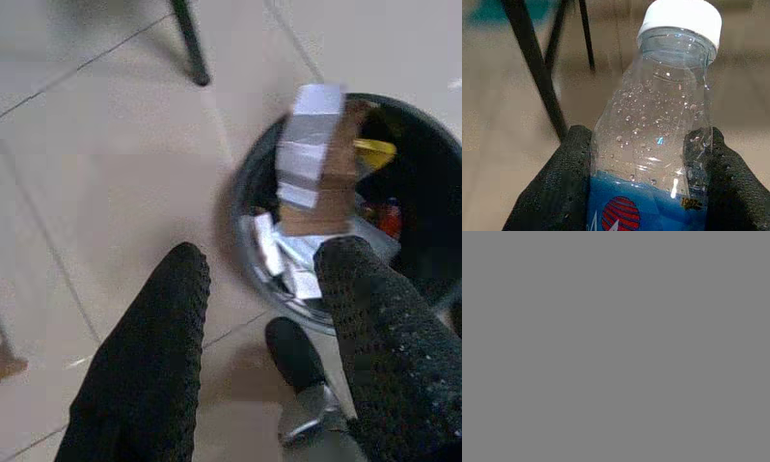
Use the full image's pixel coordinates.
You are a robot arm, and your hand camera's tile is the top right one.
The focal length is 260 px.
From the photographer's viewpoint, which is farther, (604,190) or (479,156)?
(479,156)

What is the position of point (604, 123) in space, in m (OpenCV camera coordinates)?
(-0.004, 0.002, 0.079)

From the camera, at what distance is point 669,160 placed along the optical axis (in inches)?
2.65

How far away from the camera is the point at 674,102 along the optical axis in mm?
75

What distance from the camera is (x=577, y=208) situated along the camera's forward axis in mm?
63

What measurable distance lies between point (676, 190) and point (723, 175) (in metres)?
0.014

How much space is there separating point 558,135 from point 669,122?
520 millimetres

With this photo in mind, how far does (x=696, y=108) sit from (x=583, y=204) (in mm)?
43

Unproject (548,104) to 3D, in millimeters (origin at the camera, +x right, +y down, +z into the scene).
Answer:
(-131, -21, 506)

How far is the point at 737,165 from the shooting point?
2.65 inches

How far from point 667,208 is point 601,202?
0.054 feet

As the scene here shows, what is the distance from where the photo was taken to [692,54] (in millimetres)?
77

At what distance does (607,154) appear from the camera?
0.232 ft

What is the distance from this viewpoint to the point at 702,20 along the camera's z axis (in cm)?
7.4

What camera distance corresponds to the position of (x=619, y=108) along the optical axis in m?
0.078

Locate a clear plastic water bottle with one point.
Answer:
(657, 159)

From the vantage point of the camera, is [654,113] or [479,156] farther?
[479,156]
